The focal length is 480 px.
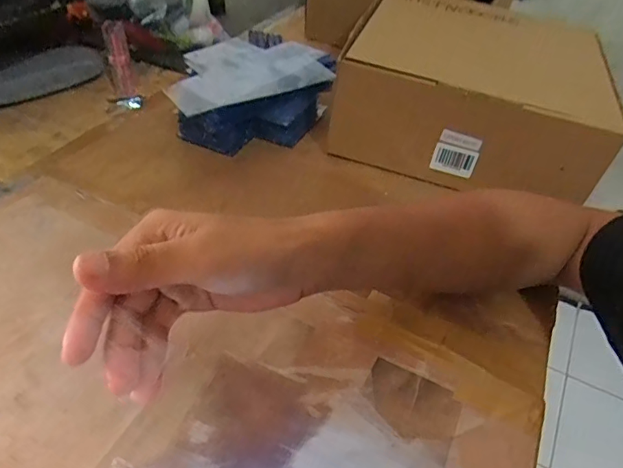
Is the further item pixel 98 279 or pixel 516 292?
pixel 516 292

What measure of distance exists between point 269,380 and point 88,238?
205mm

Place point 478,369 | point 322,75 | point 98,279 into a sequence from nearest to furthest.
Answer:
1. point 98,279
2. point 478,369
3. point 322,75

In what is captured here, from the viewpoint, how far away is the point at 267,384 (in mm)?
310

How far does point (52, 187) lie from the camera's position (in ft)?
1.51

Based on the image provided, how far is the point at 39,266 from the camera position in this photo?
0.38 metres

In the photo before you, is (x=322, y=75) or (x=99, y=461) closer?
(x=99, y=461)

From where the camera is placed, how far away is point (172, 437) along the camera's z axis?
0.29 m

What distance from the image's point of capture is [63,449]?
275mm

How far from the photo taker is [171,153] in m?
0.51

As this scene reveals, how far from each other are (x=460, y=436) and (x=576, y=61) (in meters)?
0.66

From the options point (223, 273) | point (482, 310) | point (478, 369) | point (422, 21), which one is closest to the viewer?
point (223, 273)

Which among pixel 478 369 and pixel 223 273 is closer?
pixel 223 273

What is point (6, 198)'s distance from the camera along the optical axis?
44.5 cm

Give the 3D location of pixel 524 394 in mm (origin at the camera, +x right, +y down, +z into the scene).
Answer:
(144, 108, 324)

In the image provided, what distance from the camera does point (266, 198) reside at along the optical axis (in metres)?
0.48

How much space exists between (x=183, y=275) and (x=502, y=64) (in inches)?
25.40

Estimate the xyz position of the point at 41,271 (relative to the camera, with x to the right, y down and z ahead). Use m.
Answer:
(-0.209, 0.029, 0.371)

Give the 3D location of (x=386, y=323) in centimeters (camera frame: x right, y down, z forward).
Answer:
(5.6, 6.6, 35.6)

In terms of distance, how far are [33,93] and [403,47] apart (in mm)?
504

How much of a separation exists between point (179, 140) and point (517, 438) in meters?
0.42

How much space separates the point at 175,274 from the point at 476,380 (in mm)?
220

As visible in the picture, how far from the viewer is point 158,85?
636 millimetres
